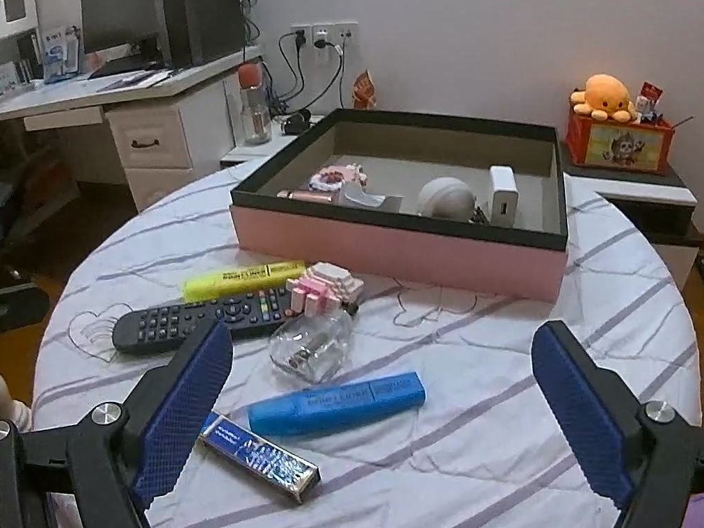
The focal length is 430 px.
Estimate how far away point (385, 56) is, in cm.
140.0
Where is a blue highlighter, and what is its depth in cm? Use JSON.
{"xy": [316, 411], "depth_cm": 21.9}
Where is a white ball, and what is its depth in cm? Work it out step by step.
Pixel: (447, 197)
Opposite edges: (419, 194), (475, 201)
Span in pixels = sqrt((475 - 419)**2 + (201 - 194)**2) = 56 px
True span ~ 4.3 cm
Distance = focal length * true span / span in pixels = 430 * 4.3 / 56 = 33.0 cm
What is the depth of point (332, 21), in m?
1.372
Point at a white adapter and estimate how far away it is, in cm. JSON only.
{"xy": [505, 195], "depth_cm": 36.9}
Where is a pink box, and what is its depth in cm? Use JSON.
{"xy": [401, 151], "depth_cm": 52.9}
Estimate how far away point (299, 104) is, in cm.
154.7
